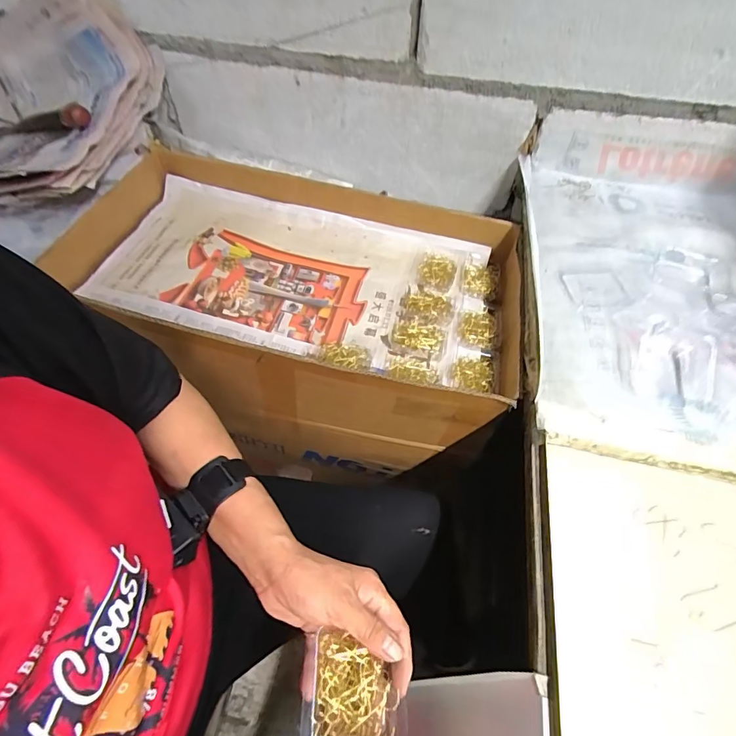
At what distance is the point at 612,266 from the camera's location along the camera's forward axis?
1.799ft

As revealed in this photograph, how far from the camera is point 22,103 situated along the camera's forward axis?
0.748 m

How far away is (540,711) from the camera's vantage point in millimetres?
289

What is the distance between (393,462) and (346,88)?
0.575m

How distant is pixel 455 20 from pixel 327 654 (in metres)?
0.723

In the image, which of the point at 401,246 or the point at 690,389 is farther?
the point at 401,246

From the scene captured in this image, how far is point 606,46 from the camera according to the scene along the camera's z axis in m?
0.536

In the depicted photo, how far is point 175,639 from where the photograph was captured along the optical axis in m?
0.317

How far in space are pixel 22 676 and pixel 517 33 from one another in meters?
0.757

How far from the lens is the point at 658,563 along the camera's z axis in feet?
1.116

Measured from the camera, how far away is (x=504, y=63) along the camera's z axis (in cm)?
57.4

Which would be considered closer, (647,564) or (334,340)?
(647,564)

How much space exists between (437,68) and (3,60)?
2.399 ft

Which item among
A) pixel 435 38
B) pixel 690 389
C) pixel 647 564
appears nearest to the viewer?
pixel 647 564

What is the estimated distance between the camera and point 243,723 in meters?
0.821

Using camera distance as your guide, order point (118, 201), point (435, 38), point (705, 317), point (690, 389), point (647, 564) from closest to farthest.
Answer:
point (647, 564), point (690, 389), point (705, 317), point (435, 38), point (118, 201)

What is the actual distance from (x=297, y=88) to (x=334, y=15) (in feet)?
0.397

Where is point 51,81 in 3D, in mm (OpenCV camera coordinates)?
(-534, -484, 709)

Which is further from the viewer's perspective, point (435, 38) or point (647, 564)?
point (435, 38)

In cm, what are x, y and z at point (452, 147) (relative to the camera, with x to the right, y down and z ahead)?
(13.7, -35.7, 68.2)

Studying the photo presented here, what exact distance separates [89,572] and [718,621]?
437 mm

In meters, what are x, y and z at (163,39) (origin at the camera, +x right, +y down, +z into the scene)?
(-0.315, -0.504, 0.645)

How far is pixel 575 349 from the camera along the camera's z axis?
46.6cm
